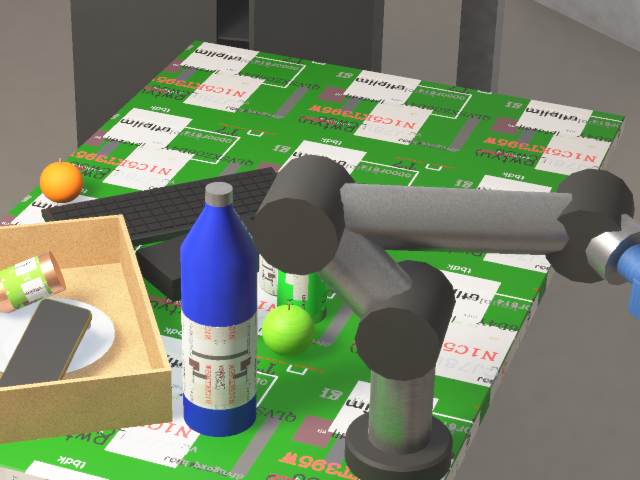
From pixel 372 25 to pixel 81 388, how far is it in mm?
1376

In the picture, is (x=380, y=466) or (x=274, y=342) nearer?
(x=380, y=466)

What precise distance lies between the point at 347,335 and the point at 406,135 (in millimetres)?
586

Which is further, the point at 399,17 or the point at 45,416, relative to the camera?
the point at 399,17

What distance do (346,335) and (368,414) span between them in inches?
8.83

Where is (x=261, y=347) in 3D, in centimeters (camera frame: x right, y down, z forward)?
(-7.5, 13.7, 222.4)

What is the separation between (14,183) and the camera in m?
4.499

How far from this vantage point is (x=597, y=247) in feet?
6.375

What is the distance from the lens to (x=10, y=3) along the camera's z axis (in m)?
5.525

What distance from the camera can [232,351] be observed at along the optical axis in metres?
2.000

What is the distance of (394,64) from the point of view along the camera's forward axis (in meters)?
5.197

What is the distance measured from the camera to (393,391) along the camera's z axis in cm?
193.8

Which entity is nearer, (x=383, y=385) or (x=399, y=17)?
(x=383, y=385)

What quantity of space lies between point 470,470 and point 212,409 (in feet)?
5.098

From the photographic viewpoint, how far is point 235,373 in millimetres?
2017

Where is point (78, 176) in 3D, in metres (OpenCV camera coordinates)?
(-0.349, -0.092, 2.516)

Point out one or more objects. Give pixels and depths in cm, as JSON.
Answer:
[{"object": "phone", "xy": [47, 344], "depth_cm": 213.1}]

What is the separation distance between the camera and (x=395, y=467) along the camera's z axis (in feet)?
6.432
